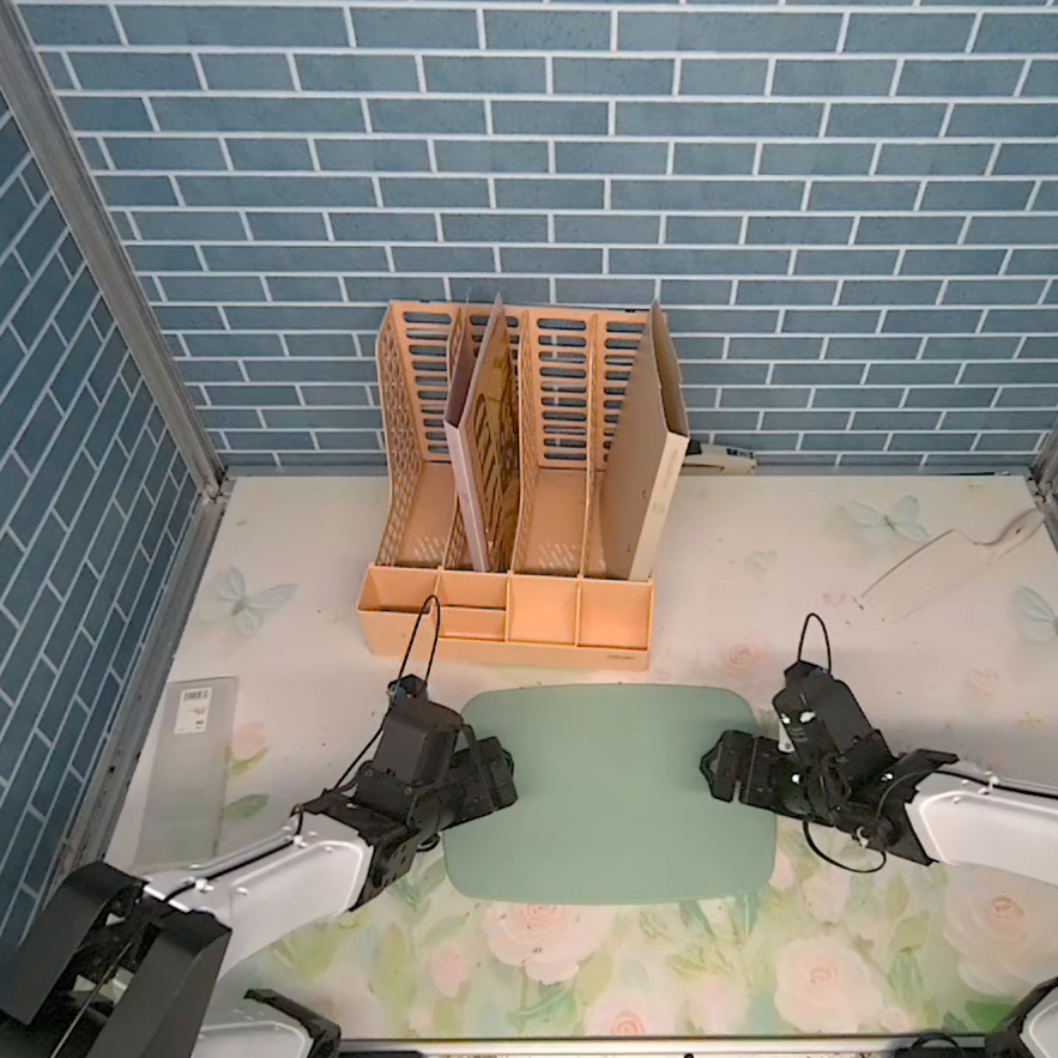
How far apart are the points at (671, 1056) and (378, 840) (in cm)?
36.0
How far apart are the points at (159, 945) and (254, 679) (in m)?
0.604
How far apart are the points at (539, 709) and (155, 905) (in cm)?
55.9
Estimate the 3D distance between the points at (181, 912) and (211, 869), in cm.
4.8
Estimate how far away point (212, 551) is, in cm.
115.7
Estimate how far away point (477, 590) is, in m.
1.012
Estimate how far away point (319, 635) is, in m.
1.065
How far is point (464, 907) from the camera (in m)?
0.860
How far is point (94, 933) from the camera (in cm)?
44.9
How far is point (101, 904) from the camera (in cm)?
45.4
